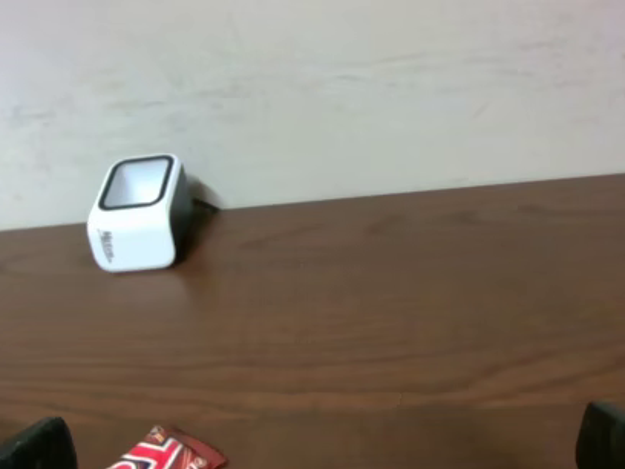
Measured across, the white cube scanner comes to 10.3 cm.
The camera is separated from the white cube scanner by 47.4 cm.
